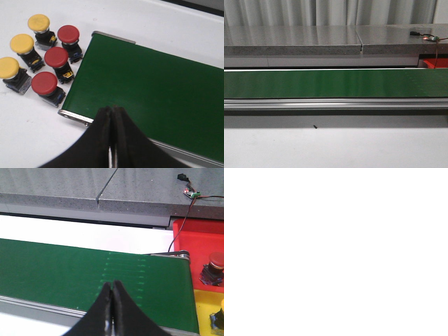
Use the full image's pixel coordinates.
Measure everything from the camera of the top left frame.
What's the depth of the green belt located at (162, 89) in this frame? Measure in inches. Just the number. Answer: 12.1
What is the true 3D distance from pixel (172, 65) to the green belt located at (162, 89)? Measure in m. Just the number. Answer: 0.051
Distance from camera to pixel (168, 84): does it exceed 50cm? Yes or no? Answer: no
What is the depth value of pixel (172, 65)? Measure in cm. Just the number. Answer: 32.5
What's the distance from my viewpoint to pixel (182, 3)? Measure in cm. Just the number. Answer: 47.6
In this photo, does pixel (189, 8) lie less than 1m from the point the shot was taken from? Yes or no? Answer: yes
